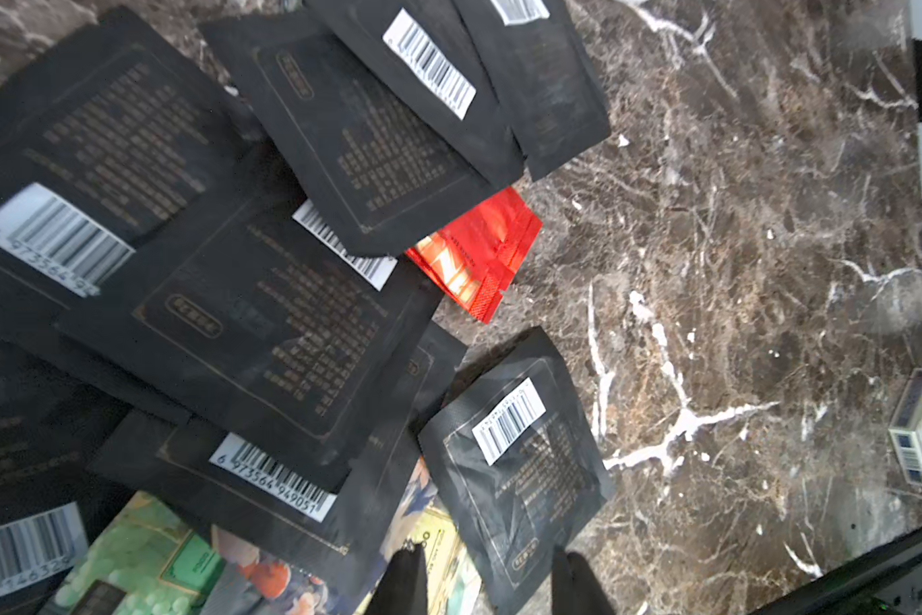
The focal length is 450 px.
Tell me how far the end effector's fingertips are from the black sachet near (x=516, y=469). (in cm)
9.4 centimetres
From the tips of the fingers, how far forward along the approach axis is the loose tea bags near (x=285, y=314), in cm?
6.0 centimetres
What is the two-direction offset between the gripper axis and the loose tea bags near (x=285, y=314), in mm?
65 millimetres left, 27 millimetres up
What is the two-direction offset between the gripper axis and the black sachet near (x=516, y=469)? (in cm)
0.6 centimetres right, 5.0 centimetres down
